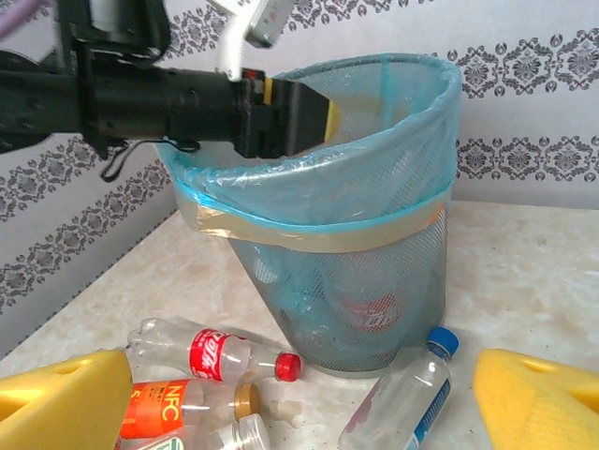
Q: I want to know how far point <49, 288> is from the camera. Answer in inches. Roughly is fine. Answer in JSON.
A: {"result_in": 29}
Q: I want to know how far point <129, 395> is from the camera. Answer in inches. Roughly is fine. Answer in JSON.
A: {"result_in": 4}
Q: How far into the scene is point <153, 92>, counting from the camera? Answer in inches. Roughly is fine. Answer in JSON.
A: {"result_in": 10}
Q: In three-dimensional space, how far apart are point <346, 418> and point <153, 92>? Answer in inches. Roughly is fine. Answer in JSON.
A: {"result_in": 14}
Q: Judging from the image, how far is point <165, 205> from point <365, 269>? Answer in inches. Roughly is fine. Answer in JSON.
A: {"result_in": 29}
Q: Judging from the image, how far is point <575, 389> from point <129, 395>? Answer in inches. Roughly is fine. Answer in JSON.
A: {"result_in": 4}
